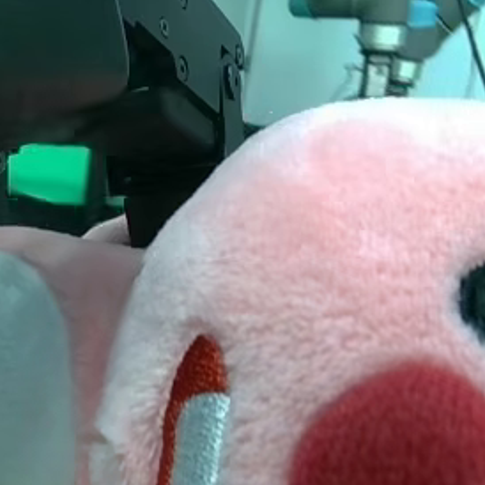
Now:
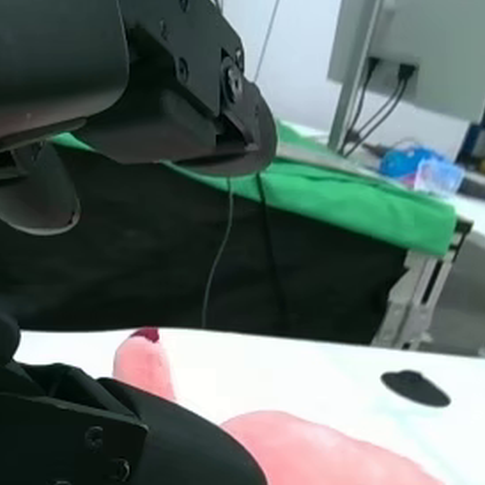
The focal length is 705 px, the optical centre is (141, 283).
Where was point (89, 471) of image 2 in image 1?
on the gripper
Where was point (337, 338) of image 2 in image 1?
out of view
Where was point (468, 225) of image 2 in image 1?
out of view
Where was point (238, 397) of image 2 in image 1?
out of view
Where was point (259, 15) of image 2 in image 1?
out of view
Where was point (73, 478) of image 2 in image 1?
on the gripper
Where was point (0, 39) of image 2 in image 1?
moved
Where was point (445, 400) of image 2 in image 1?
out of view
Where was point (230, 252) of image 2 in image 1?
out of view
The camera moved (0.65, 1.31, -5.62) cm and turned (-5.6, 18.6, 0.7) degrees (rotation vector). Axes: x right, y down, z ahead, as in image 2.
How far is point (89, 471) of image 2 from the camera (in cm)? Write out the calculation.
Same point in image 1: it moves with the camera, so can't triangulate
Depth ≈ 10.3 cm
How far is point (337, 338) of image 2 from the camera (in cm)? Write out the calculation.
Same point in image 1: out of view, so can't triangulate
Depth ≈ 99.1 cm
